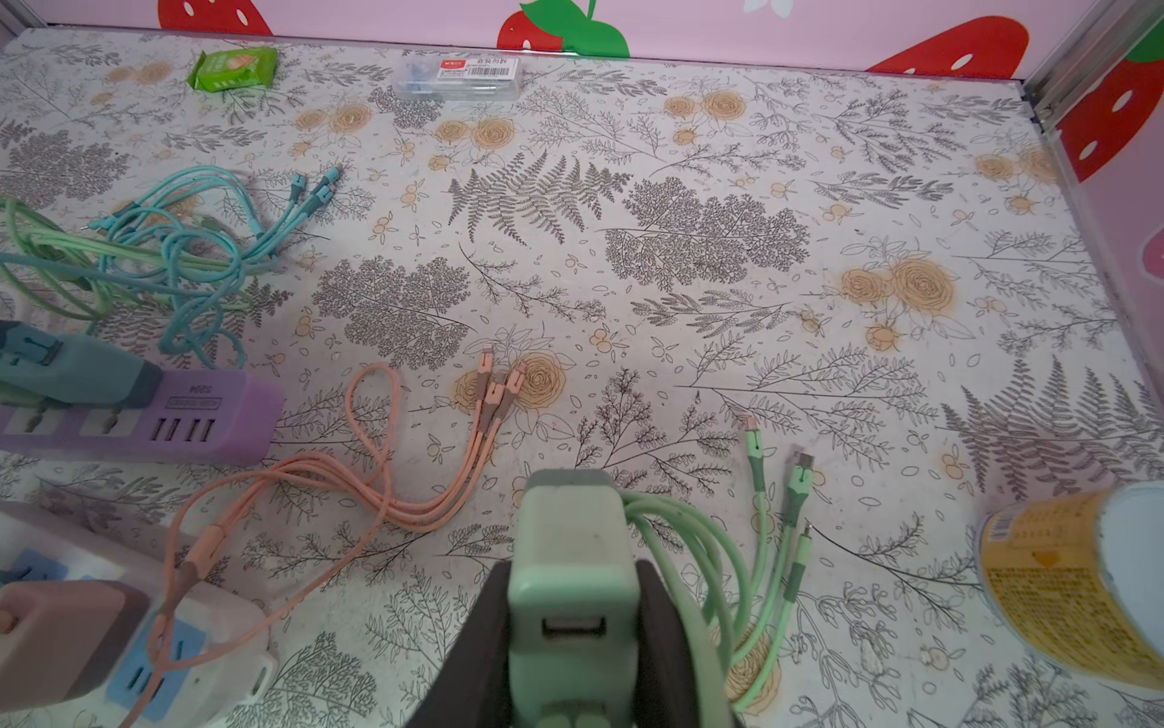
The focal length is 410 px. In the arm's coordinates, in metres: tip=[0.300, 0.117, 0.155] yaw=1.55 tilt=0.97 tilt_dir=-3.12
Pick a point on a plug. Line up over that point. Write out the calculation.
Plug: pixel (571, 567)
Going straight down, the gripper lands at: (570, 587)
Offset right in the image ≈ 0.001 m
Offset up in the image ≈ 0.003 m
Image right, in the arm's axes = (cos(yaw), sin(yaw)) = (cos(1.55), sin(1.55)) = (0.021, 1.000)
Image up, in the arm's axes = (-sin(yaw), cos(yaw)) = (-1.000, 0.021)
Move = offset right × image right + offset up × image up = 0.001 × (0.021, 1.000) + 0.003 × (-1.000, 0.021) = (-0.003, 0.001) m
New position = tip + move = (0.300, 0.117) + (-0.003, 0.001) = (0.297, 0.118) m
Length of the move = √((-0.003)² + 0.001²) = 0.003 m
Lined up to begin with (within 0.02 m)? 0.003 < 0.02, so yes
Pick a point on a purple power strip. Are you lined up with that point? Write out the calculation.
Purple power strip: pixel (139, 415)
Going straight down, the gripper lands at: (570, 587)
Offset right in the image ≈ -0.266 m
Offset up in the image ≈ 0.086 m
Image right, in the arm's axes = (cos(yaw), sin(yaw)) = (cos(1.55), sin(1.55)) = (0.021, 1.000)
Image up, in the arm's axes = (-sin(yaw), cos(yaw)) = (-1.000, 0.021)
Move = offset right × image right + offset up × image up = -0.266 × (0.021, 1.000) + 0.086 × (-1.000, 0.021) = (-0.092, -0.264) m
New position = tip + move = (0.300, 0.117) + (-0.092, -0.264) = (0.208, -0.147) m
Length of the move = √((-0.092)² + (-0.264)²) = 0.280 m
Lined up (within 0.02 m)? 0.280 ≥ 0.02, so no
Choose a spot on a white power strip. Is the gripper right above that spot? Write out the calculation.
White power strip: pixel (208, 631)
Going straight down, the gripper lands at: (570, 587)
Offset right in the image ≈ -0.186 m
Offset up in the image ≈ -0.017 m
Image right, in the arm's axes = (cos(yaw), sin(yaw)) = (cos(1.55), sin(1.55)) = (0.021, 1.000)
Image up, in the arm's axes = (-sin(yaw), cos(yaw)) = (-1.000, 0.021)
Move = offset right × image right + offset up × image up = -0.186 × (0.021, 1.000) + (-0.017) × (-1.000, 0.021) = (0.013, -0.186) m
New position = tip + move = (0.300, 0.117) + (0.013, -0.186) = (0.313, -0.069) m
Length of the move = √(0.013² + (-0.186)²) = 0.186 m
Lined up (within 0.02 m)? 0.186 ≥ 0.02, so no
